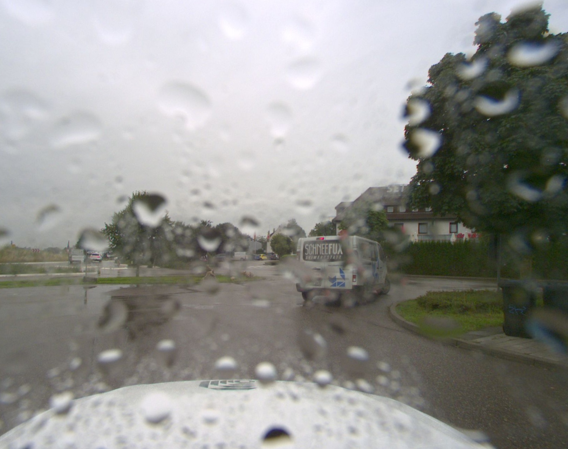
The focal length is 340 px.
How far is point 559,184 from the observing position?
903cm

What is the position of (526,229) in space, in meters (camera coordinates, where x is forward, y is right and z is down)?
(9.41, 5.66, 0.19)

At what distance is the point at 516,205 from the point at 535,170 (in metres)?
1.22

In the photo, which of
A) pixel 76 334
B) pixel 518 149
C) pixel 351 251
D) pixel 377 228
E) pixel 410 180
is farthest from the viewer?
pixel 377 228

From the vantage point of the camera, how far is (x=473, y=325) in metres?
6.94

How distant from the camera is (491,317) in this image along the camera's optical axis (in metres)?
7.75

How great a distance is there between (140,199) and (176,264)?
23037mm

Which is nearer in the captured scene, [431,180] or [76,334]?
[76,334]

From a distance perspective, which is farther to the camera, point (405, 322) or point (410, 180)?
point (410, 180)

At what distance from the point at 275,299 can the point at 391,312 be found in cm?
359

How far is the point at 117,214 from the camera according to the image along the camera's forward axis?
19687 mm

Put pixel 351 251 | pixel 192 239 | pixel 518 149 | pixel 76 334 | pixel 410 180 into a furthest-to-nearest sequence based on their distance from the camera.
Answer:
pixel 192 239 → pixel 410 180 → pixel 351 251 → pixel 518 149 → pixel 76 334

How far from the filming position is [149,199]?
21225 mm

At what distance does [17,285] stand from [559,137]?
18176 mm

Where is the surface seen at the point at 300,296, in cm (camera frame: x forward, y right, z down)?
(999, 38, 207)

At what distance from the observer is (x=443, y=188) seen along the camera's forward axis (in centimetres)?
1021

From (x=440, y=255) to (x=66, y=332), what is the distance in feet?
101

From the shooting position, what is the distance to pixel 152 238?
807 inches

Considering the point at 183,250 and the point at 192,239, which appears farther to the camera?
the point at 183,250

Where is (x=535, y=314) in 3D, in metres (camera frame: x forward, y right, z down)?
(6.19, 3.92, 1.46)

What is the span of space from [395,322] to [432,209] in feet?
12.6

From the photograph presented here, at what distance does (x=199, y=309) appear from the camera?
8.50 meters

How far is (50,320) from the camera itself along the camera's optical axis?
6.56 metres
